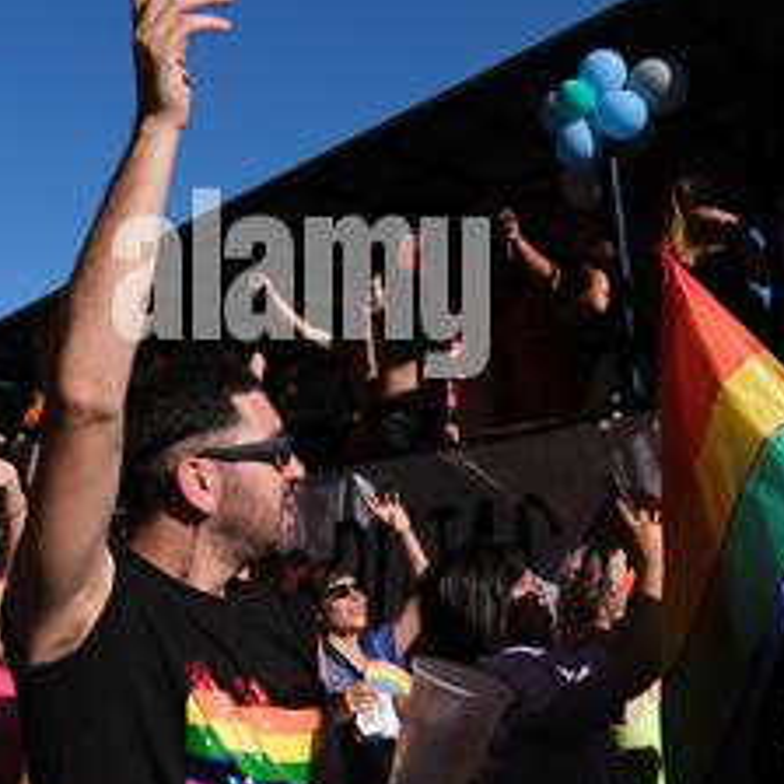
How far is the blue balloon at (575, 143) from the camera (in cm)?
600.4
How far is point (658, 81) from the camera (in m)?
5.953
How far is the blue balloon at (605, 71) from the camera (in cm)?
596.5
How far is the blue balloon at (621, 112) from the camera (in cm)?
584.4
